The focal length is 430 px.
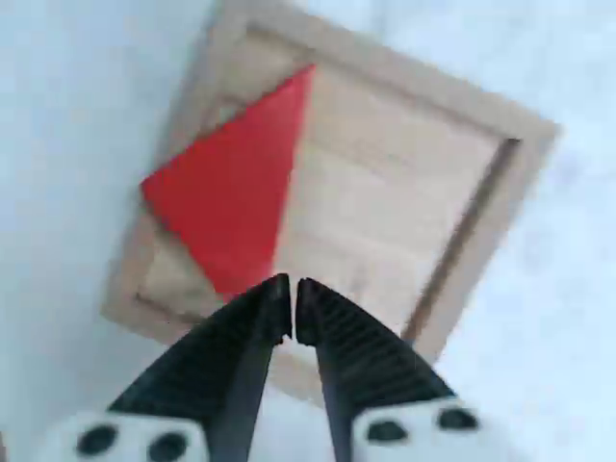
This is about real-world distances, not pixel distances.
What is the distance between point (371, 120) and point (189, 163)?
0.212ft

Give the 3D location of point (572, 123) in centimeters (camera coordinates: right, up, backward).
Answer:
(8.2, 3.5, -14.1)

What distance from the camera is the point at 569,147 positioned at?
14.2 centimetres

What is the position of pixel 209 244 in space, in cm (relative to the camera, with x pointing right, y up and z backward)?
(-3.9, -0.5, -15.5)

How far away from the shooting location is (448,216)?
0.152 metres

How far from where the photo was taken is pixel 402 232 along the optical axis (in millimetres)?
154

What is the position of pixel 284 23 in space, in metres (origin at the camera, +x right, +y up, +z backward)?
(-0.011, 0.067, -0.141)

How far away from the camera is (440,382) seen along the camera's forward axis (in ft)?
0.290

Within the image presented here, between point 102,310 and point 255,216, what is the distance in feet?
0.221

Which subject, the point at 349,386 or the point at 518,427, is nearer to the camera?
the point at 349,386

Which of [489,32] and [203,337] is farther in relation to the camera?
[489,32]

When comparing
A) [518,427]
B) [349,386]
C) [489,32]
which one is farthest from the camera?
[518,427]

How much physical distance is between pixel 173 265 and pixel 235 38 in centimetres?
8.2

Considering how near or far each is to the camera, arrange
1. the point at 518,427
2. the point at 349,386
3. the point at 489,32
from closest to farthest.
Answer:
the point at 349,386
the point at 489,32
the point at 518,427

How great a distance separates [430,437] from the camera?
74mm

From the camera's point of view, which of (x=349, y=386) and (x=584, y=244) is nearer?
(x=349, y=386)

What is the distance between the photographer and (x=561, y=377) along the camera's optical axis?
15.8cm

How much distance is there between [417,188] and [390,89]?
0.113 ft

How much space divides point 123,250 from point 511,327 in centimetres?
14.1

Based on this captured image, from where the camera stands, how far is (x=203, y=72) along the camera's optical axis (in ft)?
0.475

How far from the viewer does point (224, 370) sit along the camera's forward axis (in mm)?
93

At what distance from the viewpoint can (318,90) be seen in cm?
14.9

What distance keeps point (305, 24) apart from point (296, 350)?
4.45 inches
